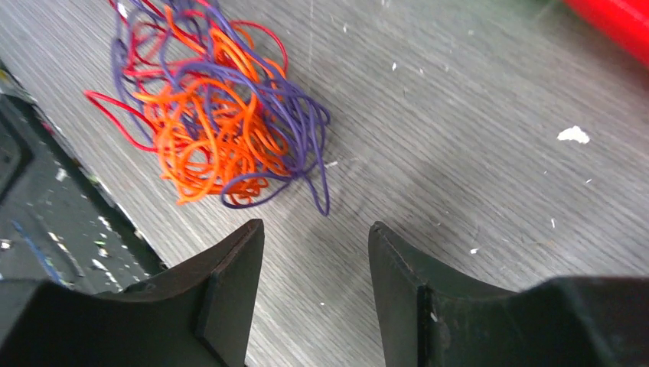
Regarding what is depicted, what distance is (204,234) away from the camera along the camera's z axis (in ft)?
0.646

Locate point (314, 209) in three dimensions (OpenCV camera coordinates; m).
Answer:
(-0.003, 0.012, 0.174)

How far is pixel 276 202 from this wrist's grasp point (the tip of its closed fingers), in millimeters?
40

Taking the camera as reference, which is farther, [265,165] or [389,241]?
[265,165]

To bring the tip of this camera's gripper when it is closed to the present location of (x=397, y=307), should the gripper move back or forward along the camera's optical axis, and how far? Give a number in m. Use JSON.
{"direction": "back", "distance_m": 0.054}

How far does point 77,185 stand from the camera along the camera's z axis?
236mm

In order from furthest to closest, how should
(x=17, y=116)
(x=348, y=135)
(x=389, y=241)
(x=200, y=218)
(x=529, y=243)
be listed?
1. (x=17, y=116)
2. (x=200, y=218)
3. (x=348, y=135)
4. (x=529, y=243)
5. (x=389, y=241)

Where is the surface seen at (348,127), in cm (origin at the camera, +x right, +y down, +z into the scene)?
(1.4, -3.1, 17.0)

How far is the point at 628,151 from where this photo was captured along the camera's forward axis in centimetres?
13.0

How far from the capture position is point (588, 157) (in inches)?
5.29

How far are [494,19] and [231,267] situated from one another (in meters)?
0.154

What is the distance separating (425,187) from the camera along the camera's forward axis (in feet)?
0.510

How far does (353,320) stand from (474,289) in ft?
0.342

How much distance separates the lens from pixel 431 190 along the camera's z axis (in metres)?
0.155

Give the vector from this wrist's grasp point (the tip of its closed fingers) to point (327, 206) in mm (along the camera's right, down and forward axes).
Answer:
(6, -9, 21)

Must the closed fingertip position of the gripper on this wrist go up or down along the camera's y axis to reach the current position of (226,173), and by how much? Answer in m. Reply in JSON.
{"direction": "up", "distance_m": 0.024}

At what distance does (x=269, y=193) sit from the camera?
183mm

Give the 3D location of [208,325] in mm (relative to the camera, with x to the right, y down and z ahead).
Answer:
(-26, 32, 77)

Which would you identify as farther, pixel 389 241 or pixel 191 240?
pixel 191 240

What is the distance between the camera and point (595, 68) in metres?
0.135

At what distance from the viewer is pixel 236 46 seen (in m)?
0.132

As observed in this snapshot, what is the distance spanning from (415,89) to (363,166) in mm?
45

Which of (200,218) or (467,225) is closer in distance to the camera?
(467,225)

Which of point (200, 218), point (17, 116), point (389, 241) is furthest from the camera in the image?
point (17, 116)

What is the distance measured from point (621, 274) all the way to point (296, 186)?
144mm

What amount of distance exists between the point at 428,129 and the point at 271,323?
0.425ft

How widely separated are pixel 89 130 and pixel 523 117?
270 mm
